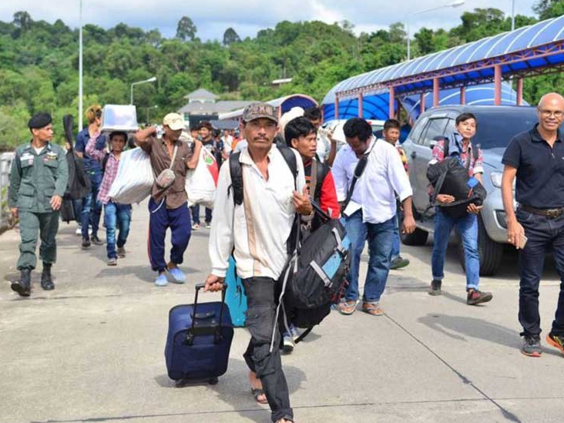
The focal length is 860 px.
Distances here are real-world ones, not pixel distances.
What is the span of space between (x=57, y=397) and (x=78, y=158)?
21.6 ft

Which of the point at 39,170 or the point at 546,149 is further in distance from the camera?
the point at 39,170

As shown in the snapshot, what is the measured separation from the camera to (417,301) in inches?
318

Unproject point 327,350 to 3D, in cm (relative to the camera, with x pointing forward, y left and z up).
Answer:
(626, -33, -101)

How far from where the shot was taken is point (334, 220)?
4.81 m

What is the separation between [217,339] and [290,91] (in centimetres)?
7465

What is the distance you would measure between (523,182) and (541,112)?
1.67 ft

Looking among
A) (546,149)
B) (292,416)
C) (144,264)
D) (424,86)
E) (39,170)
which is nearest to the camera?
(292,416)

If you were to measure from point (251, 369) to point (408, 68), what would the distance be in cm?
2856

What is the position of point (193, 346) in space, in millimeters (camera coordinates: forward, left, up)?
(5206, 532, -814)

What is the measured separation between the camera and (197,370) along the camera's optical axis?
528cm

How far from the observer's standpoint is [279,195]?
4.65 m

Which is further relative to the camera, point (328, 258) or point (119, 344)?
point (119, 344)

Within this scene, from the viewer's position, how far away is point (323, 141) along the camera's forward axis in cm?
949

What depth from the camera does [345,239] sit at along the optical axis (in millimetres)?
4761

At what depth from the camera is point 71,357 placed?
20.1ft

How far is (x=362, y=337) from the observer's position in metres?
6.65

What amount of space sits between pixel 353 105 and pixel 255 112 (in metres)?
38.8

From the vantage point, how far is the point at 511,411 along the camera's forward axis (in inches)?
189

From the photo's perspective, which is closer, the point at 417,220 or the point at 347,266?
the point at 347,266

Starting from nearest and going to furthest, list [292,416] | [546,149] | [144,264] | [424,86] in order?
[292,416] < [546,149] < [144,264] < [424,86]

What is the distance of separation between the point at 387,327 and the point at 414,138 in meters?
5.14

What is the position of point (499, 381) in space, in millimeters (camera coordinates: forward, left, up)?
(5440, -1386, -1080)
